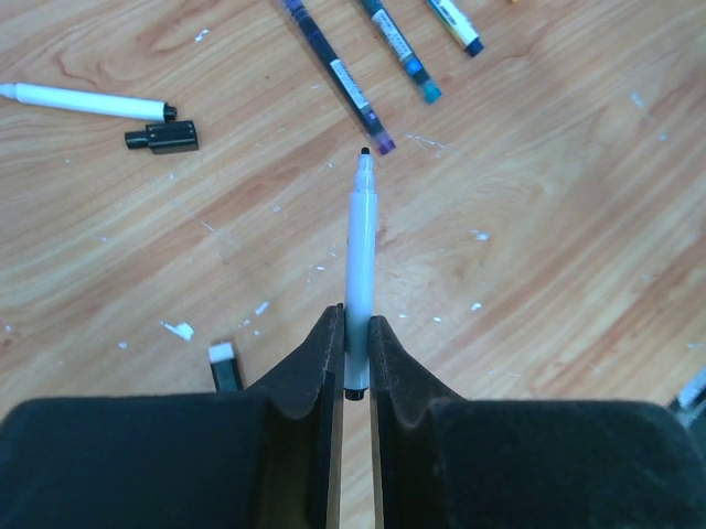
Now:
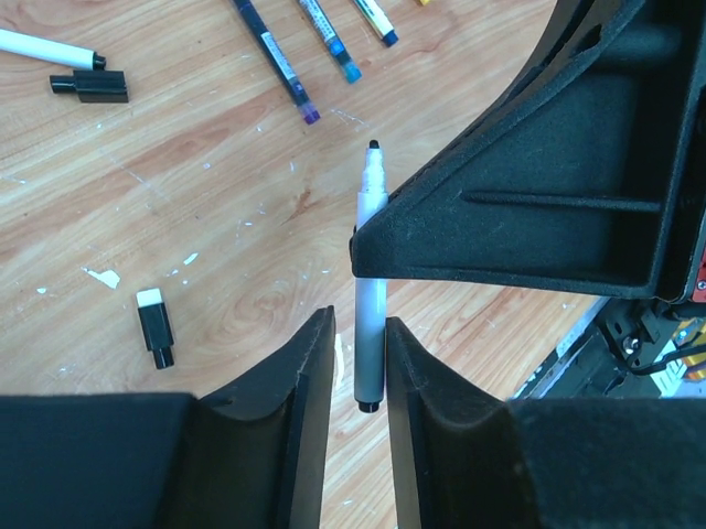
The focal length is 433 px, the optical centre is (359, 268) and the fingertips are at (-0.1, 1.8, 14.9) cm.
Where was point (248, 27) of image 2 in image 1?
[317, 55]
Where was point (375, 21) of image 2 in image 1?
[457, 30]
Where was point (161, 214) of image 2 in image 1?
[232, 263]
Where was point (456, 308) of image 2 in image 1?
[552, 351]
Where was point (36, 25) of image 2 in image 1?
[114, 82]
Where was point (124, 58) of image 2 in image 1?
[193, 105]
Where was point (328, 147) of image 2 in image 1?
[405, 178]
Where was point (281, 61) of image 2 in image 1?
[352, 89]
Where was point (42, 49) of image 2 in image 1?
[118, 106]
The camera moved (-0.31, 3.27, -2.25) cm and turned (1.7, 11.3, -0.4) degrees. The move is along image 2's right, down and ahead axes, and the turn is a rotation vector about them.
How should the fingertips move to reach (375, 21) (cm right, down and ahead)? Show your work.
In image 1: (457, 30)
Lens distortion: small
Without the rotation = (457, 30) rotated by (-1.7, -11.3, 0.4) degrees = (371, 52)
Shift in y = 52 − 21 = 31 px
Pixels from centre = 52 − 268 = -216 px
Depth = (focal length × move down − pixels from centre × move ahead) ÷ shift = (433 × 3.27 − (-216) × (-2.25)) ÷ 31 = (1415.91 − 486) ÷ 31 = 929.91 ÷ 31 = 30.0 cm
Right of the camera ≈ 1.1 cm
Down from the camera ≈ -17.3 cm
From the fingertips = (right, down, depth) − fingertips = (1.1, -17.3, 30.0) − (-0.1, 1.8, 14.9) = (1.2, -19.1, 15.1) cm
Between the fingers? no
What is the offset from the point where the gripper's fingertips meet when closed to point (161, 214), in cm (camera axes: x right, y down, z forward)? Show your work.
In image 1: (232, 263)
Lens distortion: small
Without the rotation = (232, 263) rotated by (-1.7, -11.3, 0.4) degrees = (132, 275)
Shift in y = 275 − 214 = 61 px
Pixels from centre = 275 − 268 = 7 px
Depth = (focal length × move down − pixels from centre × move ahead) ÷ shift = (433 × 3.27 − 7 × (-2.25)) ÷ 61 = (1415.91 − (-15.75)) ÷ 61 = 1431.66 ÷ 61 = 23.5 cm
Right of the camera = (x − centre x) × depth ÷ focal length = (161 − 359) × 23.5 ÷ 433 = -10.7 cm
Down from the camera = (y − centre y) × depth ÷ focal length = (214 − 268) × 23.5 ÷ 433 = -2.9 cm
From the fingertips = (right, down, depth) − fingertips = (-10.7, -2.9, 23.5) − (-0.1, 1.8, 14.9) = (-10.6, -4.7, 8.6) cm
Between the fingers? no
